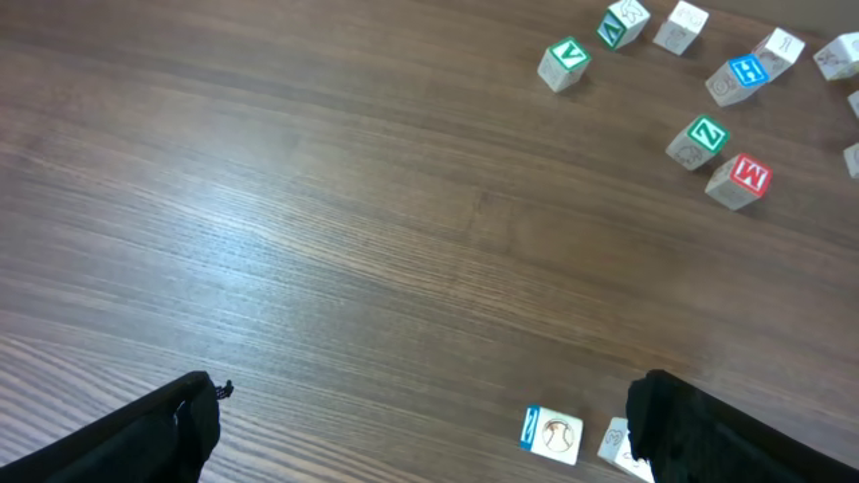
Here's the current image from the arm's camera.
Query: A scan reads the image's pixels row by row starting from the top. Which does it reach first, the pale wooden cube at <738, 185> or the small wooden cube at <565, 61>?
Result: The small wooden cube
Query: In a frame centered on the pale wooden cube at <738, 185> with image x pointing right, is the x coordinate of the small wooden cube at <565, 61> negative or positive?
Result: Negative
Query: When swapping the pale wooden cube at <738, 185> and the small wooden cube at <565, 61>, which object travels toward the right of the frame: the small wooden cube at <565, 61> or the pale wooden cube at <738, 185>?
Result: The small wooden cube
